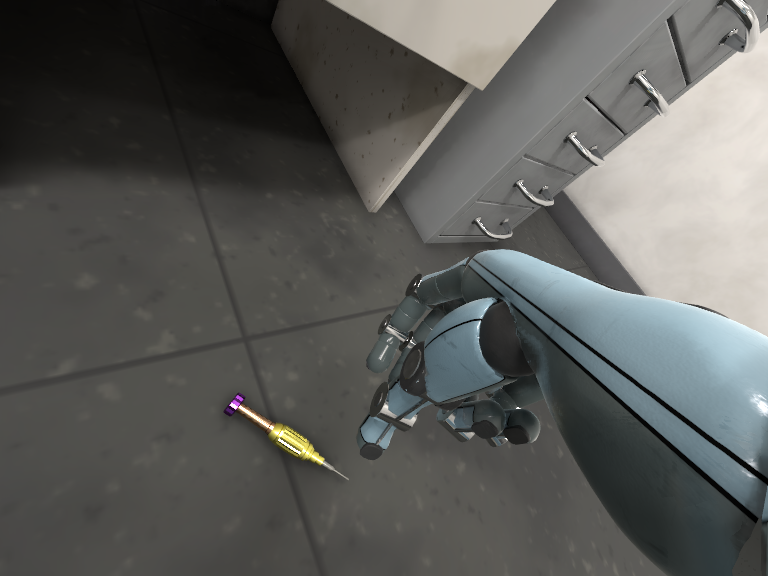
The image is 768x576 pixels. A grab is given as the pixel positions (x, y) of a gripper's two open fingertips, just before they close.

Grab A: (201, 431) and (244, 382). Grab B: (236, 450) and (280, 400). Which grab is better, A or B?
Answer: B

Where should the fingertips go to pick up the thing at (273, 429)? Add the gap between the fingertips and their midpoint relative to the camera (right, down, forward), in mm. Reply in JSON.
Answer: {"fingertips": [[276, 464], [299, 423]], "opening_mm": 40, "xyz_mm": [-86, 140, 298]}

